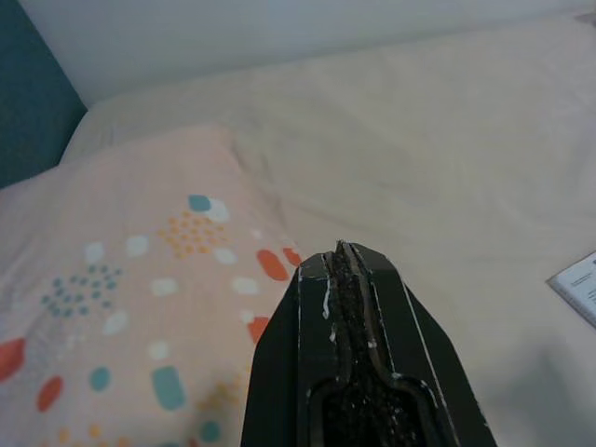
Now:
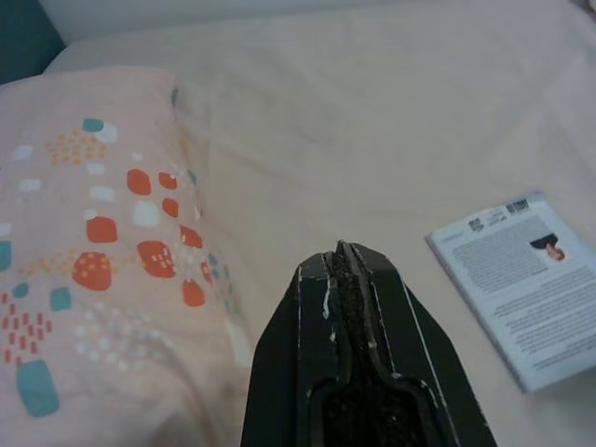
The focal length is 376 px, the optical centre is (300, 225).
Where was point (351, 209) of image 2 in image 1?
[460, 259]
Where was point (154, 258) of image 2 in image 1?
hidden
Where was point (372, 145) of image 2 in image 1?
[456, 187]
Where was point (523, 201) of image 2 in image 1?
out of view
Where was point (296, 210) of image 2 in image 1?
[401, 266]
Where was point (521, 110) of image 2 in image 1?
[595, 136]
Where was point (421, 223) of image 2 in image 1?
[539, 266]
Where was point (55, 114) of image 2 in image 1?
[151, 194]
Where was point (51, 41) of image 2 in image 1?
[72, 105]
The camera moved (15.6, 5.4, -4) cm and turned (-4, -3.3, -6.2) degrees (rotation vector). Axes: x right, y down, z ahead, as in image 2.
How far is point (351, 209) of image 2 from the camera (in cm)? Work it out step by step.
Same point in image 1: (460, 259)
Lens distortion: small
Corrected for the turn = (460, 259) rotated by (4, 3.3, 6.2) degrees = (482, 252)
Parallax in x = 482 - 351 = 131 px
Pixels from centre = 482 - 300 = 182 px
Depth = (focal length * move right - pixels from centre * move ahead) / parallax = (376 * 15.6 - 182 * (-4)) / 131 = (5865.6 - (-728)) / 131 = 6593.6 / 131 = 50.3 cm
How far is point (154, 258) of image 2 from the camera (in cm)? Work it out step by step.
Same point in image 1: hidden, so can't triangulate
Depth by eye: about 33.0 cm
